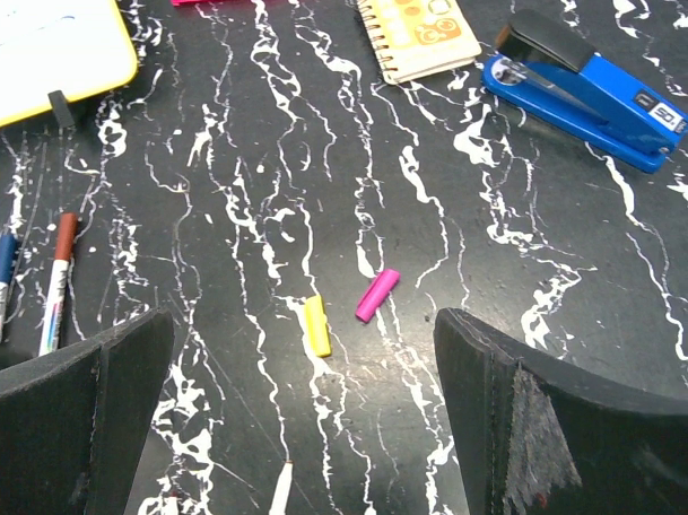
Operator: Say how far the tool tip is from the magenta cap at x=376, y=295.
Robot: 0.169 m
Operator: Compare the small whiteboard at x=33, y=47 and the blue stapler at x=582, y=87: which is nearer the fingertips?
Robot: the blue stapler
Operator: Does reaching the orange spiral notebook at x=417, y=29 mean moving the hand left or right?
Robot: right
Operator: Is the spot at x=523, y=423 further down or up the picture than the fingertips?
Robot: down
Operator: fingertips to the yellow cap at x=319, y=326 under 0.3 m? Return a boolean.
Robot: true
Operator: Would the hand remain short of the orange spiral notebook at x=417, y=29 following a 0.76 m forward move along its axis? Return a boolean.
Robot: false
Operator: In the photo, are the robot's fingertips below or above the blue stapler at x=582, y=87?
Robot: below
